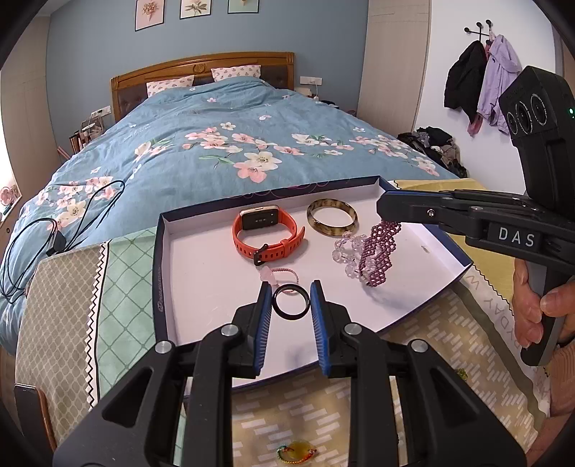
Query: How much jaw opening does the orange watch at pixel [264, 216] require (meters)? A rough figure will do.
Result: The orange watch at pixel [264, 216] measures 0.07 meters across.
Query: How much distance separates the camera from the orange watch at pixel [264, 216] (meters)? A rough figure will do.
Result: Measured from the camera, the orange watch at pixel [264, 216] is 0.23 meters away.
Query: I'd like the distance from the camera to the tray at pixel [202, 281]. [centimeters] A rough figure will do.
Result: Relative to the camera, the tray at pixel [202, 281] sits at a depth of 19 centimeters.
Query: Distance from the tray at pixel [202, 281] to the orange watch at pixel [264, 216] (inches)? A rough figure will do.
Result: The distance of the orange watch at pixel [264, 216] from the tray at pixel [202, 281] is about 4 inches.
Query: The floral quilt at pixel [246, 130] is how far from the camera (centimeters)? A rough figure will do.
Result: In camera coordinates, the floral quilt at pixel [246, 130] has a depth of 76 centimeters.
